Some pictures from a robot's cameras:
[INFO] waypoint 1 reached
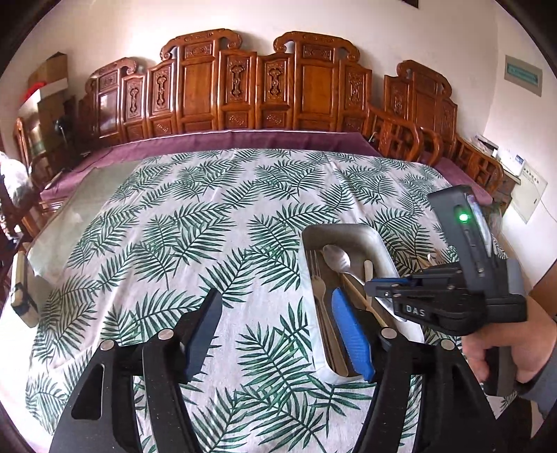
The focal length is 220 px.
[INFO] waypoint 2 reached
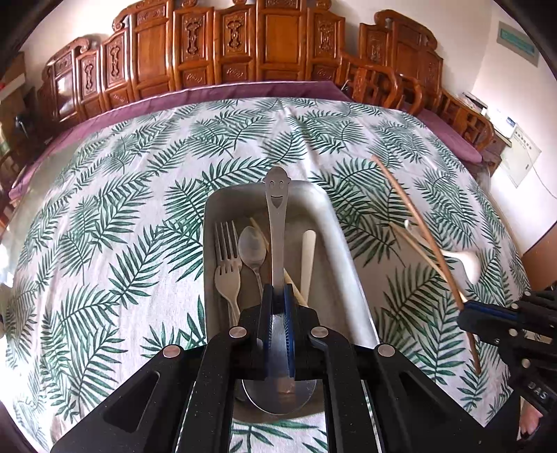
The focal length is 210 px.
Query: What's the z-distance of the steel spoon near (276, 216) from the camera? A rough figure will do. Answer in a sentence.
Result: The range from the camera to the steel spoon near (276, 216) is 14 cm.
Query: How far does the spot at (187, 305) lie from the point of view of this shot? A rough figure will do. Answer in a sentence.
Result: Along the camera's viewing axis, the spot at (187, 305) is 19 cm out.
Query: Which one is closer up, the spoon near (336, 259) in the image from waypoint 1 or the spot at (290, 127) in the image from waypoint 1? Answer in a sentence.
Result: Of the two, the spoon near (336, 259) in the image from waypoint 1 and the spot at (290, 127) in the image from waypoint 1, the one nearest the camera is the spoon near (336, 259) in the image from waypoint 1.
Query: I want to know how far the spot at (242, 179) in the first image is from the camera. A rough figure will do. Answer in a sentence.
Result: The spot at (242, 179) in the first image lies at roughly 50 cm from the camera.
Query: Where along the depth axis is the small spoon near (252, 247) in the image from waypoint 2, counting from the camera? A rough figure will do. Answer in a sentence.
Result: The camera sees the small spoon near (252, 247) in the image from waypoint 2 at a depth of 22 cm.
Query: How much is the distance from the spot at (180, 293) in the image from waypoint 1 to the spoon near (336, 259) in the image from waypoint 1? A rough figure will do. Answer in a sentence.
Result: Going straight from the spot at (180, 293) in the image from waypoint 1 to the spoon near (336, 259) in the image from waypoint 1 covers 23 cm.
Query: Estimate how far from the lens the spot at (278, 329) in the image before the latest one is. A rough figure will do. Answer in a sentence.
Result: The distance from the camera to the spot at (278, 329) in the image before the latest one is 24 cm.
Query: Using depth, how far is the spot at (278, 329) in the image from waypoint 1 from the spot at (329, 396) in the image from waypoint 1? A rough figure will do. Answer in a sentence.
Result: The estimated distance from the spot at (329, 396) in the image from waypoint 1 to the spot at (278, 329) in the image from waypoint 1 is 11 cm.
